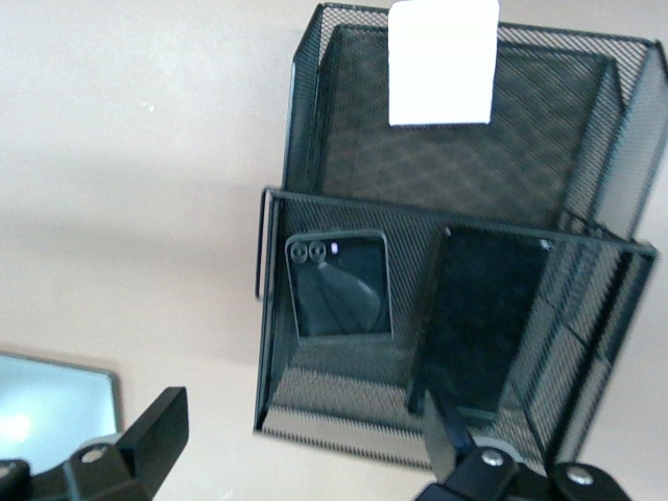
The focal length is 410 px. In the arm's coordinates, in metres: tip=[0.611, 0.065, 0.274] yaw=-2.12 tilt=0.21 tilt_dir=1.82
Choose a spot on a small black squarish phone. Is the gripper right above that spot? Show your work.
Small black squarish phone: at (339, 277)
Going straight down, the gripper lands at: (349, 281)
Offset right in the image ≈ -0.007 m
Offset up in the image ≈ 0.004 m
Image right, in the arm's axes = (cos(yaw), sin(yaw)) = (cos(-2.12), sin(-2.12)) = (-0.522, -0.853)
Image up, in the arm's axes = (-sin(yaw), cos(yaw)) = (0.853, -0.522)
Move = offset right × image right + offset up × image up = -0.007 × (-0.522, -0.853) + 0.004 × (0.853, -0.522) = (0.007, 0.004) m
New position = tip + move = (0.611, 0.065) + (0.007, 0.004) = (0.618, 0.069) m
Distance to move = √(0.007² + 0.004²) = 0.008 m
Lined up (within 0.02 m)? 0.008 < 0.02, so yes
